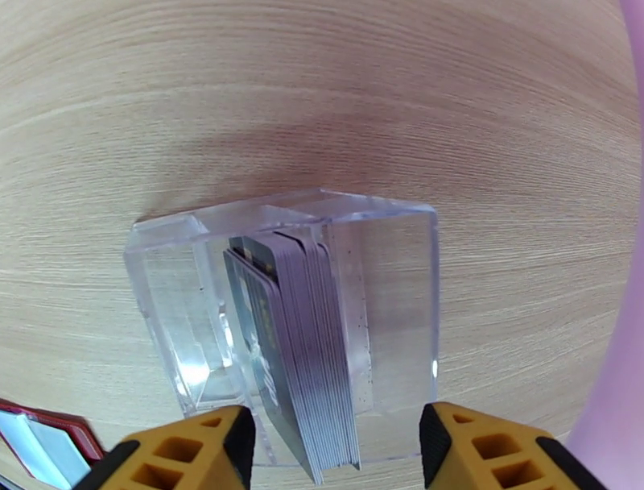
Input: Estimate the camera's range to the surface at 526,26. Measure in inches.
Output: 5.6
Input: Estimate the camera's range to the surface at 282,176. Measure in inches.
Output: 5.7
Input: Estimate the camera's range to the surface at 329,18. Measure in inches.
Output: 5.0
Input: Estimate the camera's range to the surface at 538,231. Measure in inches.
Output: 7.0
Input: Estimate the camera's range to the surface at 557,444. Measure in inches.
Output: 2.2
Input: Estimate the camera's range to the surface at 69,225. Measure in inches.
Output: 5.1
